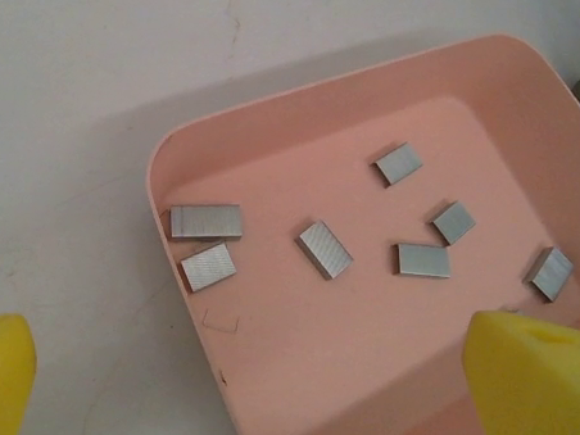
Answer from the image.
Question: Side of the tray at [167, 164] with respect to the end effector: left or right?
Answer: left

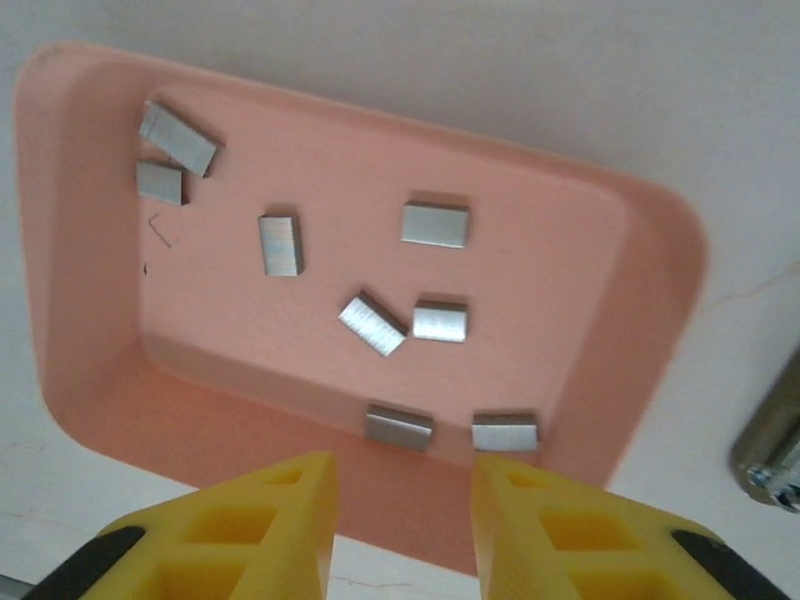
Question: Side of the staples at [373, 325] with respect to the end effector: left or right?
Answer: left

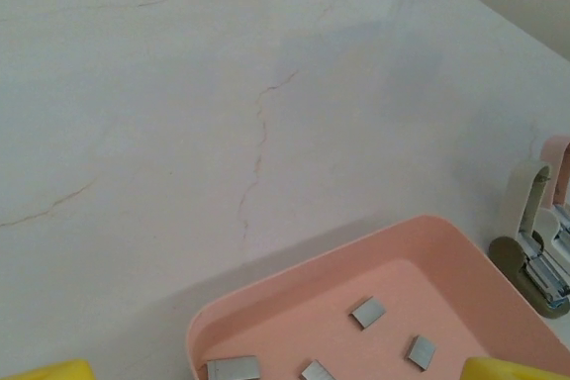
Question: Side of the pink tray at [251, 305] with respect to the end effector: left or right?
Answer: left

